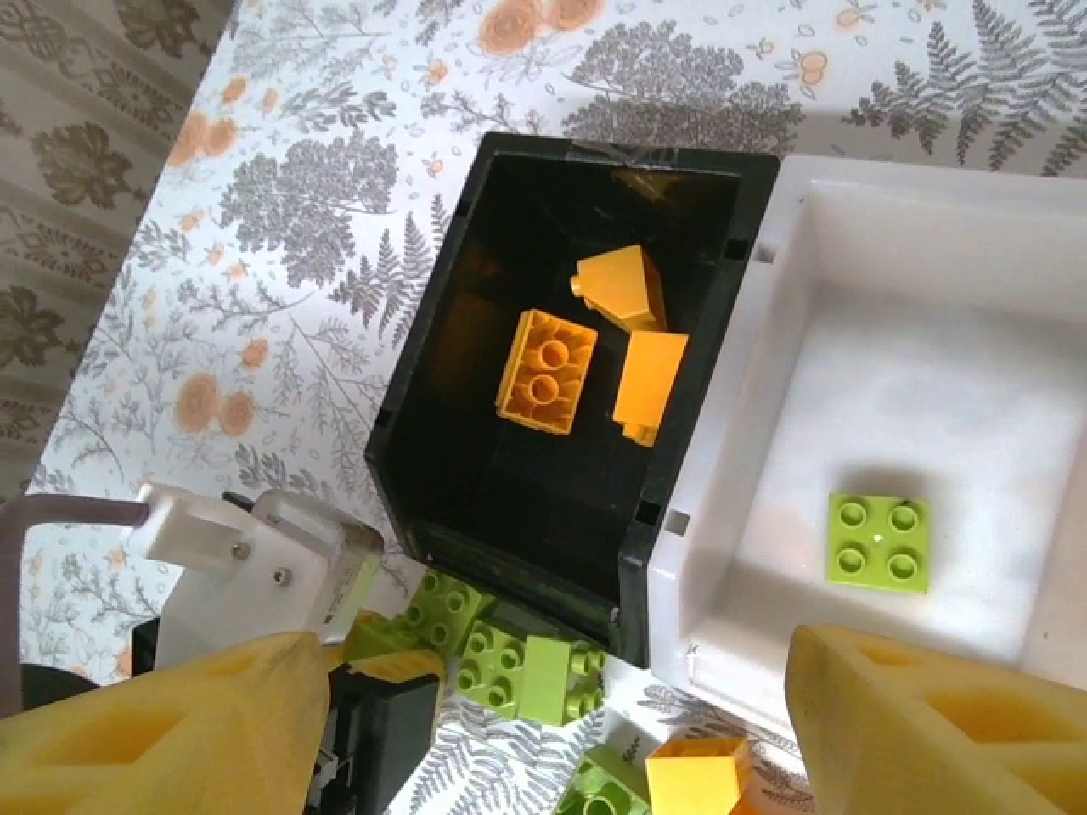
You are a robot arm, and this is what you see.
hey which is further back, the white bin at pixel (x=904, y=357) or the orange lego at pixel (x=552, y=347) The orange lego.
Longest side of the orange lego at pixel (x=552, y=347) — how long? 4.9 centimeters.
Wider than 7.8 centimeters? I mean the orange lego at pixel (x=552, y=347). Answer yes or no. No.
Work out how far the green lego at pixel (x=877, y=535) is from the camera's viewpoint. 22.7 centimeters.
